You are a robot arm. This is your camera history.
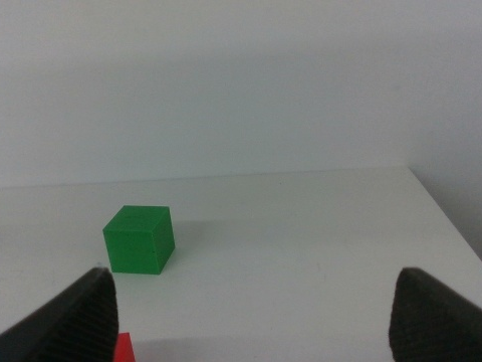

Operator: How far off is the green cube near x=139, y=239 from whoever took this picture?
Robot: 442 millimeters
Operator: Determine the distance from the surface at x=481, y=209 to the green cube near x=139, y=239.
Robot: 512 millimeters
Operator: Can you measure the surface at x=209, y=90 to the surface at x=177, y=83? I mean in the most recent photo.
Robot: 43 millimeters
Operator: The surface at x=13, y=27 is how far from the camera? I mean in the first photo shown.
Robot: 564 millimeters
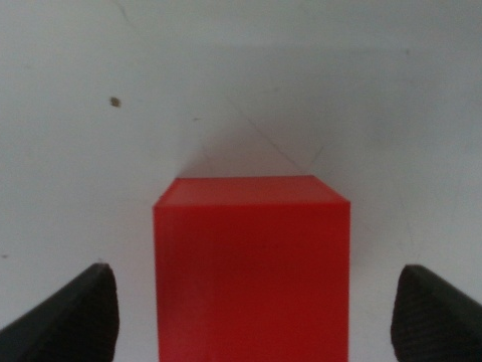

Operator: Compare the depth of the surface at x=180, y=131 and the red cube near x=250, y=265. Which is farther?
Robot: The surface at x=180, y=131
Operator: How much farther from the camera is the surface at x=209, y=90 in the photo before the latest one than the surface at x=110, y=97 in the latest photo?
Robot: 452 millimeters
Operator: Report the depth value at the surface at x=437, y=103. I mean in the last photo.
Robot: 159 millimeters
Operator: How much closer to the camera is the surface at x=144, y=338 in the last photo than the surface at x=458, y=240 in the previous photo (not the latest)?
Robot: 310 millimeters
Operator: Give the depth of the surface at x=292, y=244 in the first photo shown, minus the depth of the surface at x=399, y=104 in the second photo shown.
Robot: 325 millimeters
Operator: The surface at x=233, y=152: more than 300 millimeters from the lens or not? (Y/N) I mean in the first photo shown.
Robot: Y
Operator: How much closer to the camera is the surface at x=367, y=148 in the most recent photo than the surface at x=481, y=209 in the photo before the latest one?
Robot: 520 millimeters
